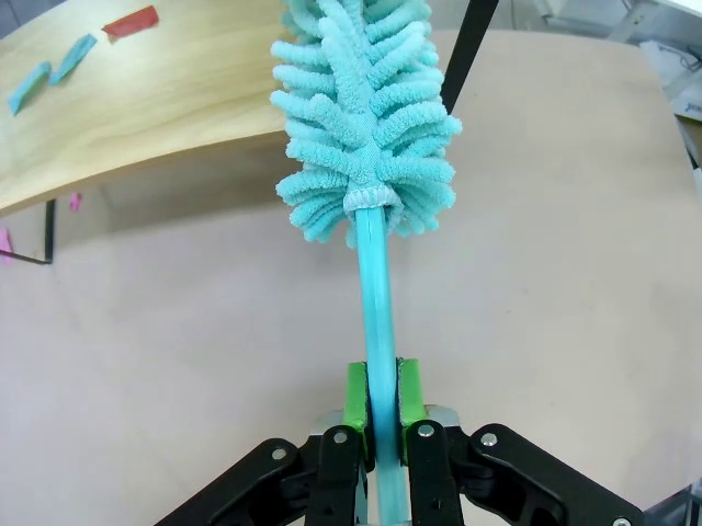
Prompt: Any idea how far the spot at <574, 91> is from the spot at <649, 41>?
(1) 165 cm (2) 340 cm
Response: (1)

Prompt: Along the viewing direction, how far away is the spot at <289, 304>?
(1) 19 cm (2) 11 cm (3) 6 cm (4) 35 cm
Response: (4)

Prompt: What is the distance between the camera and the spot at <338, 312>?
(1) 35 cm (2) 23 cm
Response: (1)

